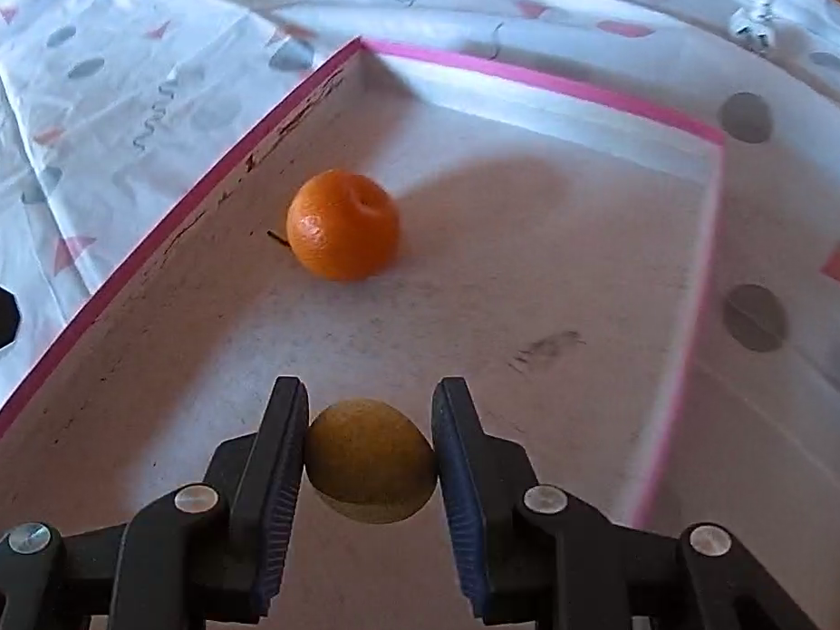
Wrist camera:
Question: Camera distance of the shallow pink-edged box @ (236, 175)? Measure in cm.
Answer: Roughly 22.8 centimeters

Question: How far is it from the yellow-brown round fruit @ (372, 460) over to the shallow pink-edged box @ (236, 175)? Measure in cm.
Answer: Roughly 15.4 centimeters

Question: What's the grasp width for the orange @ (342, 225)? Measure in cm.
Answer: Roughly 4.0 centimeters

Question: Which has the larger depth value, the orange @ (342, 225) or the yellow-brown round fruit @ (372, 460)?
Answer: The orange

